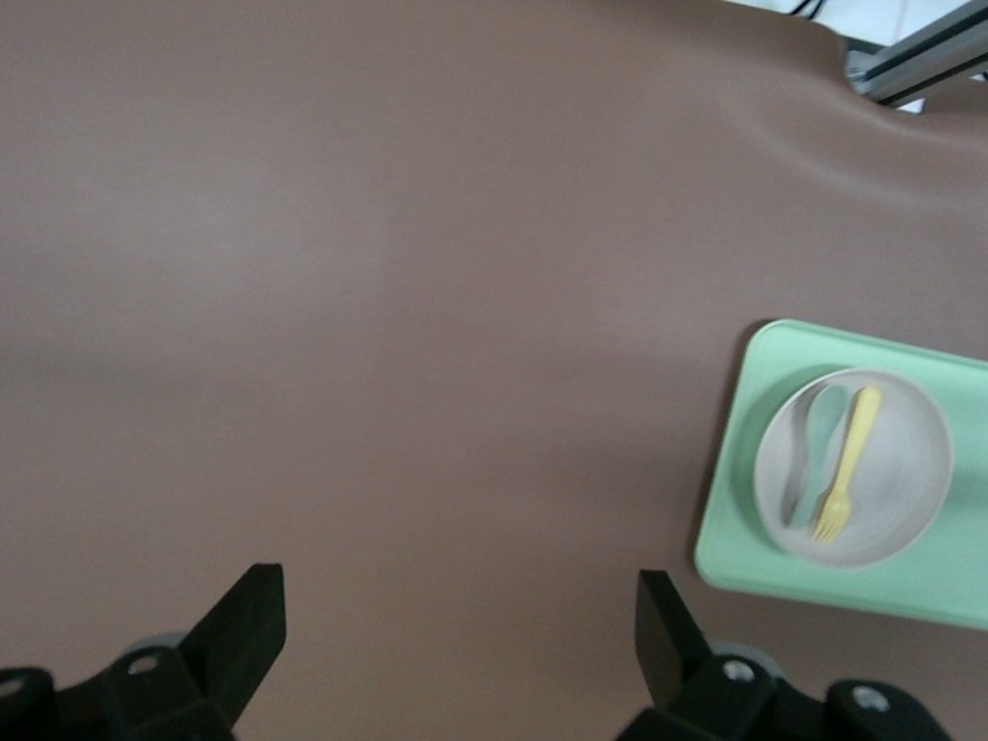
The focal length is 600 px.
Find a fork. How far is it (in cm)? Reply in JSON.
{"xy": [849, 465], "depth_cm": 57.2}
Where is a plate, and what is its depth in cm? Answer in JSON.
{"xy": [905, 477], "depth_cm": 58.0}
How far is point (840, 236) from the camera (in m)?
0.56
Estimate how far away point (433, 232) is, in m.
0.53
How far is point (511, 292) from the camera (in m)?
0.54
